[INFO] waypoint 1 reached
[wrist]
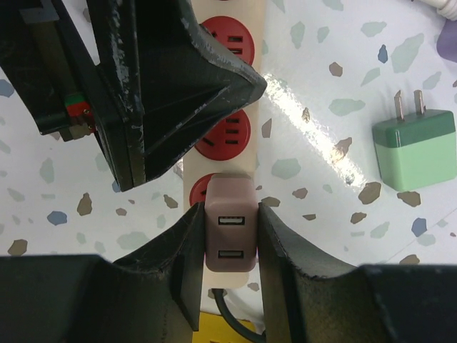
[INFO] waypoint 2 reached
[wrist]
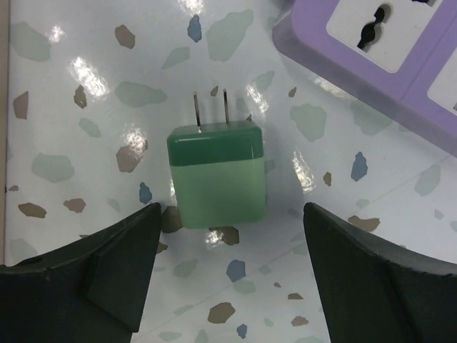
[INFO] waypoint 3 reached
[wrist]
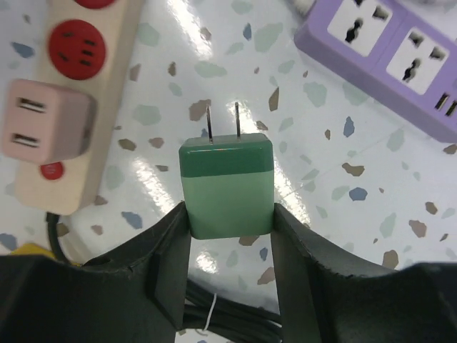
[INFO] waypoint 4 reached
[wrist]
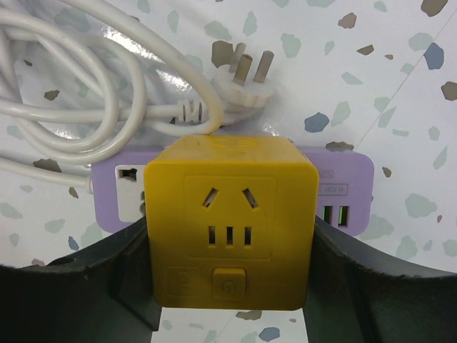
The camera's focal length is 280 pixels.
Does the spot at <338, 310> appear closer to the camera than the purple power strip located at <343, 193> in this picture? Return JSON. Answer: {"answer": true}
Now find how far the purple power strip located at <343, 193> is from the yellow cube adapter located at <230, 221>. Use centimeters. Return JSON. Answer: {"answer_cm": 8.7}
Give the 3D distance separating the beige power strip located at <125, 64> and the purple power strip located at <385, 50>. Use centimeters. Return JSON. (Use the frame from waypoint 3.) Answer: {"answer_cm": 18.2}
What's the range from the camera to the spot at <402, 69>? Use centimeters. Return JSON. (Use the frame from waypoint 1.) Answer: {"answer_cm": 18.6}
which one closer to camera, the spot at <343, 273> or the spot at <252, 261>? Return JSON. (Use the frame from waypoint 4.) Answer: {"answer": "spot at <343, 273>"}
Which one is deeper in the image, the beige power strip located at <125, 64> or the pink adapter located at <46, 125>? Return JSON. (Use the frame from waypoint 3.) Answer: {"answer": "beige power strip"}
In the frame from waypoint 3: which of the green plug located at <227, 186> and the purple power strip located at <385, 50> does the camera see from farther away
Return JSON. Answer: {"answer": "purple power strip"}
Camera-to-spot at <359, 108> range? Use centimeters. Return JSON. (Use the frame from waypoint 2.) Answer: {"answer_cm": 14.2}
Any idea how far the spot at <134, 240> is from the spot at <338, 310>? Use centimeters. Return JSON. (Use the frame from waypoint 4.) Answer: {"answer_cm": 6.7}
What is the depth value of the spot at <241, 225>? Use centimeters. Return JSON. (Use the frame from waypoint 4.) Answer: {"answer_cm": 9.6}
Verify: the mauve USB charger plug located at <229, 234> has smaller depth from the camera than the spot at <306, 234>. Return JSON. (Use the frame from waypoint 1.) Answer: {"answer": true}
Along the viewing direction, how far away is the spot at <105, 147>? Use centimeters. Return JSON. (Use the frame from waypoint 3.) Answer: {"answer_cm": 20.8}
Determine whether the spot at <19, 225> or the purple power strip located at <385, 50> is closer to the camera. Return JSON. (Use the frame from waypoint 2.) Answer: {"answer": "purple power strip located at <385, 50>"}
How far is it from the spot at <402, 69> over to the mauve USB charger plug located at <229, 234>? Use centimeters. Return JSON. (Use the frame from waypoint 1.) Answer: {"answer_cm": 16.0}
